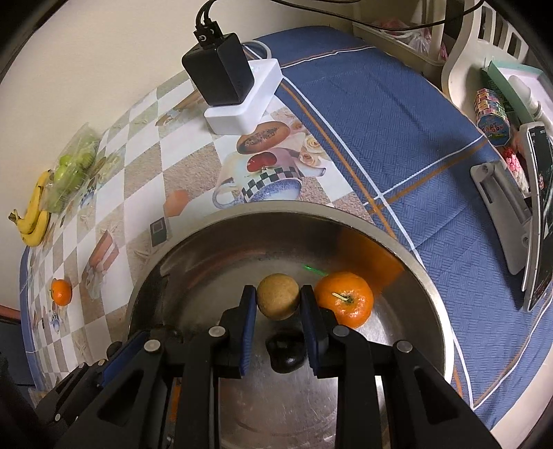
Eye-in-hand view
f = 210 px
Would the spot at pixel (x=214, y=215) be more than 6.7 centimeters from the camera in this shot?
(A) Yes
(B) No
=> (A)
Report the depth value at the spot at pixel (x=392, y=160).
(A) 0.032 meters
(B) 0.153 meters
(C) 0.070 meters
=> (B)
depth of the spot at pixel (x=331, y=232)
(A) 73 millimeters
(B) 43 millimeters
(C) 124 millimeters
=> (C)
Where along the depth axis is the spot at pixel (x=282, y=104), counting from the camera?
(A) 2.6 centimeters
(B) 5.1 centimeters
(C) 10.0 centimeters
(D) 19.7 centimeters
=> (D)
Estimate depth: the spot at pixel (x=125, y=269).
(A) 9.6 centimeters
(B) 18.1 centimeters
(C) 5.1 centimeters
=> (B)
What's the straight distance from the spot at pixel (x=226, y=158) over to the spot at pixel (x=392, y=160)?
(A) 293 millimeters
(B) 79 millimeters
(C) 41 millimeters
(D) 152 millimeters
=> (D)
